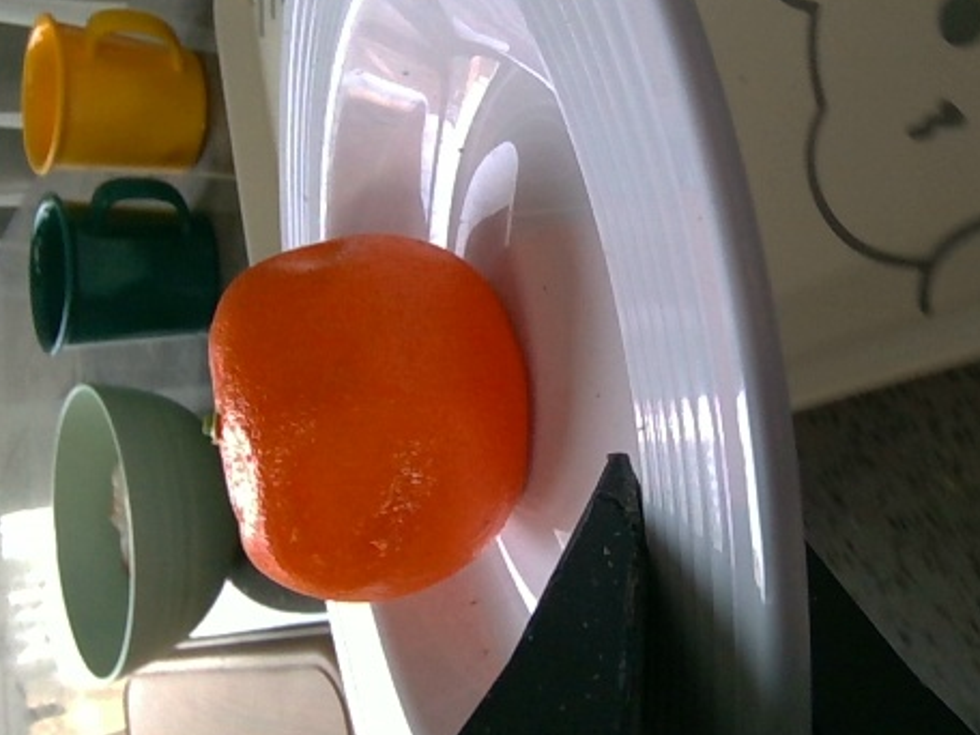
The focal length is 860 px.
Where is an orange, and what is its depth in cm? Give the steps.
Position in the image: (364, 353)
Edges: (338, 239), (408, 591)
Span in pixels = sqrt((408 - 338)**2 + (591 - 239)**2) = 359 px
True span ~ 6.6 cm
Distance = focal length * true span / span in pixels = 860 * 6.6 / 359 = 15.8 cm
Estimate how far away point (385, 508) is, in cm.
14.6
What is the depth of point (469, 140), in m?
0.173
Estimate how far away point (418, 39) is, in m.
0.170
